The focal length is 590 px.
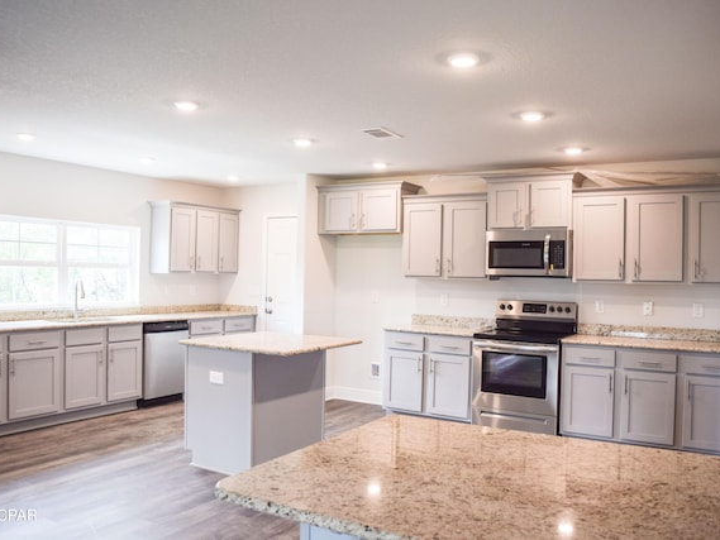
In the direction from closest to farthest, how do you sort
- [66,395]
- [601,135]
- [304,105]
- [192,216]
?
[304,105] < [601,135] < [66,395] < [192,216]

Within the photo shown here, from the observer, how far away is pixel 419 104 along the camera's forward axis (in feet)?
11.6

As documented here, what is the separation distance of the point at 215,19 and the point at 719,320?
14.9 ft

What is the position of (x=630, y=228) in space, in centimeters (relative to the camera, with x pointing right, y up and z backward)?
(222, 34, -490)

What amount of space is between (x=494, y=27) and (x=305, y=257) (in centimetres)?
401

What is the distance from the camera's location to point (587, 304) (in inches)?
210

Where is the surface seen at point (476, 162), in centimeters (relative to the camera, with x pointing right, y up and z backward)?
(106, 98, -539)

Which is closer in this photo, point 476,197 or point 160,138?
point 160,138

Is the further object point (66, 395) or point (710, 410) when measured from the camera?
point (66, 395)

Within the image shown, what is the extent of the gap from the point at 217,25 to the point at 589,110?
2.29m

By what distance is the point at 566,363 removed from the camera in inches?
190

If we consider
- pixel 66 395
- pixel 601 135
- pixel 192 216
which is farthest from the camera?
pixel 192 216

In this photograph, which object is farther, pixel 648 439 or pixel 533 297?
pixel 533 297

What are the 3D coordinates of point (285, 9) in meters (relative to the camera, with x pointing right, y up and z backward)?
(-0.29, 1.00, -2.27)

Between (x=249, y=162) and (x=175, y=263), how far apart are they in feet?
5.54

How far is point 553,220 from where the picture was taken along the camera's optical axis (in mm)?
5114

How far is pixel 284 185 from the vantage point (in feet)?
22.9

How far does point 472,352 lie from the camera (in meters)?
5.23

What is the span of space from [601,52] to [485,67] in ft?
1.71

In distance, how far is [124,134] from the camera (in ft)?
14.6

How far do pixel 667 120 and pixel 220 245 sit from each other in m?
4.92

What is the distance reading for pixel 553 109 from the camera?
11.8 feet

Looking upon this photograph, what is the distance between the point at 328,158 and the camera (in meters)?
5.35
